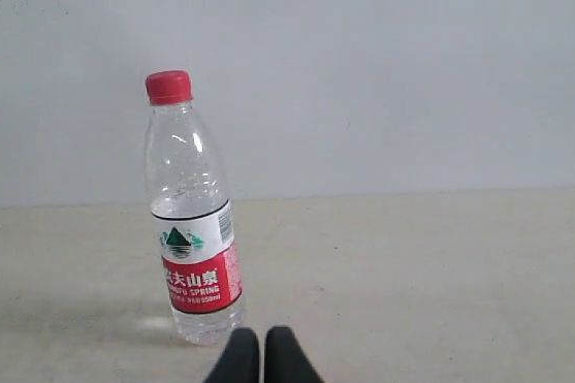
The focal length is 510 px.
[request] Tell me how wide the bottle at (186, 178) is. Give it in inches.
[reply] The width across the bottle at (186, 178) works out to 2.4 in.
[request] Next: overall length of the bottle at (186, 178). Give it in inches.
[reply] Tip to tip, the bottle at (186, 178) measures about 8.9 in.
